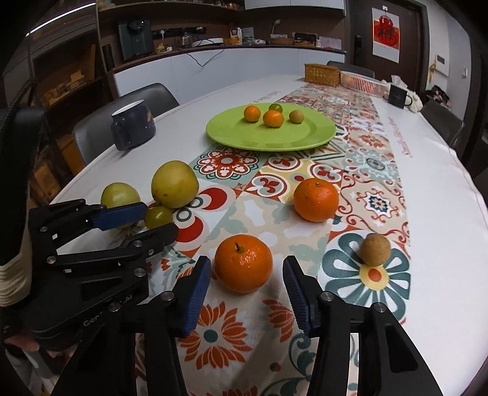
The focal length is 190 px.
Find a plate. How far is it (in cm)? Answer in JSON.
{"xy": [227, 128], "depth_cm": 30.2}
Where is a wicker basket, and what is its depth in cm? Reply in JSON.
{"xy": [317, 73], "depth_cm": 63.9}
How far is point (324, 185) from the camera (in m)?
0.149
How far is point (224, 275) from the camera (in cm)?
11.4
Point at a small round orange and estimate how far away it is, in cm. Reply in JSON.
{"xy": [243, 257], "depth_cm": 11.1}
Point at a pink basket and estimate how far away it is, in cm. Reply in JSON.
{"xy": [354, 81], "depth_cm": 60.3}
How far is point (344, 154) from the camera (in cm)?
24.2
